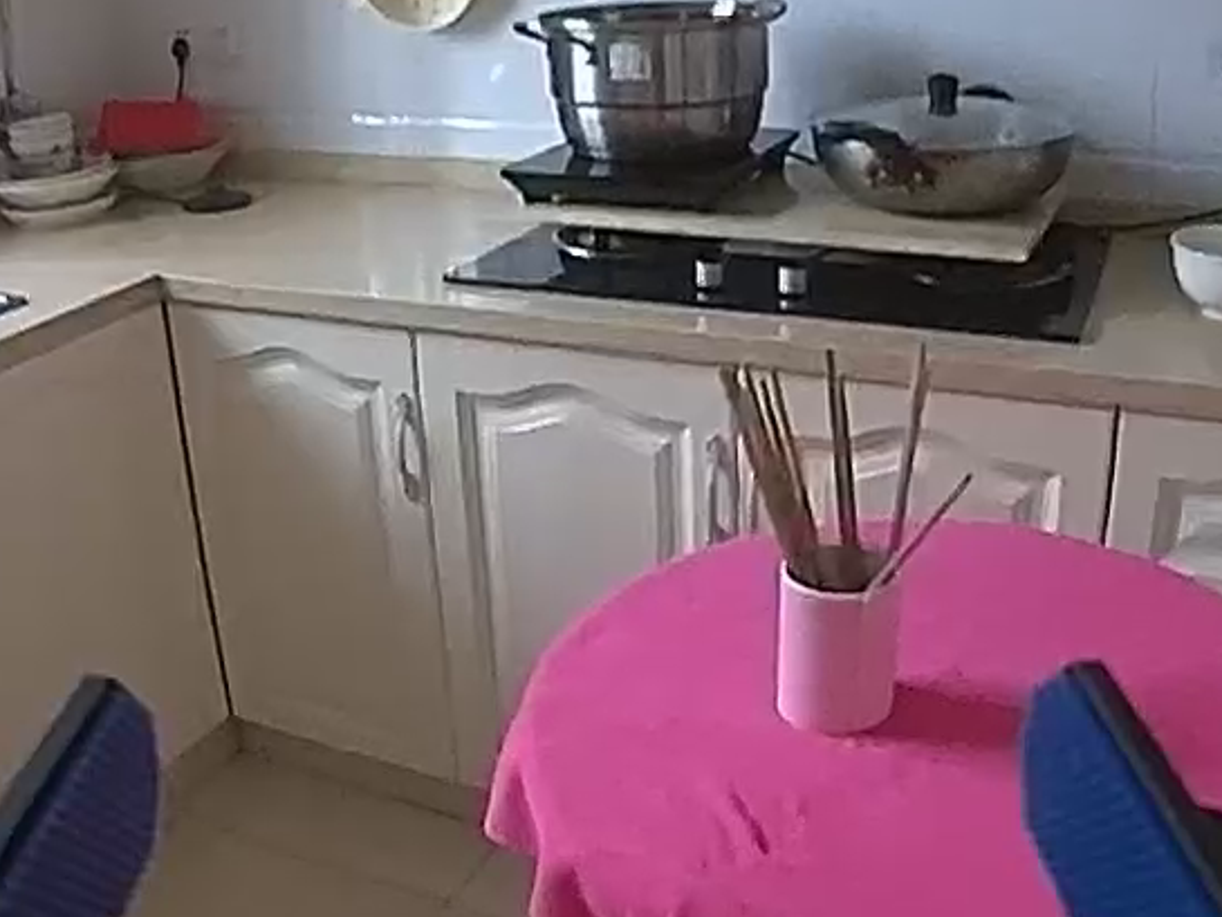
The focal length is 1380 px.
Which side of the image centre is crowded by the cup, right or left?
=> right
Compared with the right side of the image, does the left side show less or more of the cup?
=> less
